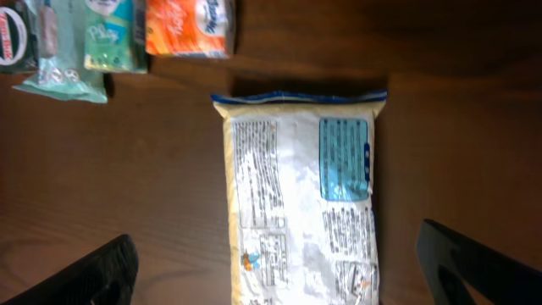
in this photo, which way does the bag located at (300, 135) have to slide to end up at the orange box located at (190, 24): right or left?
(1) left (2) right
1

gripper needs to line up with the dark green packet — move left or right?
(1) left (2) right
1

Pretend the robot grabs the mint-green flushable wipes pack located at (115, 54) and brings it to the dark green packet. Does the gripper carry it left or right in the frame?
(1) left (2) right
1

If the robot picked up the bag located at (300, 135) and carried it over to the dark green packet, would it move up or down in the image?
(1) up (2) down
1

